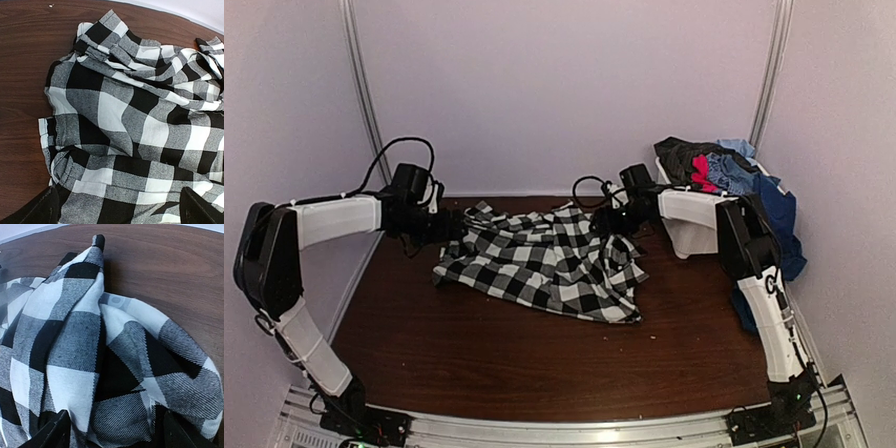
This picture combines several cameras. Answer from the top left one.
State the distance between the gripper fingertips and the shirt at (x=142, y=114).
The shirt at (x=142, y=114) lies roughly 4.9 inches from the fingertips.
